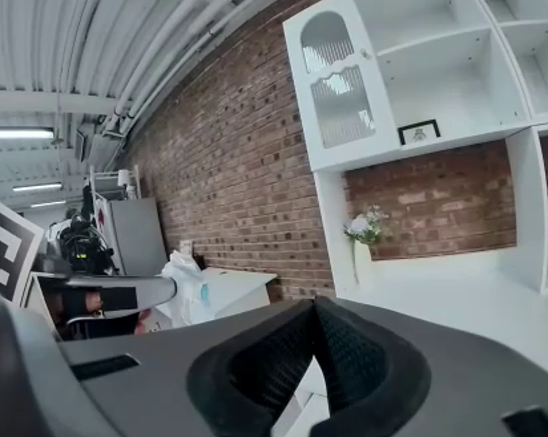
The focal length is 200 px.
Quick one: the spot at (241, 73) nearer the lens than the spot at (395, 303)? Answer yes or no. No
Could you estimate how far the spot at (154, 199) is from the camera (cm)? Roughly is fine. Around 214 cm.
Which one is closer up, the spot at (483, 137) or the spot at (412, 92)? That's the spot at (483, 137).
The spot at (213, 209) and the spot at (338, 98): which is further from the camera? The spot at (213, 209) sits farther back.
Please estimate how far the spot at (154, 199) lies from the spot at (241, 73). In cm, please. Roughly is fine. It comes to 163 cm.
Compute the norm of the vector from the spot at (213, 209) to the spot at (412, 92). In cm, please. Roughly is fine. Somewhere around 146 cm.
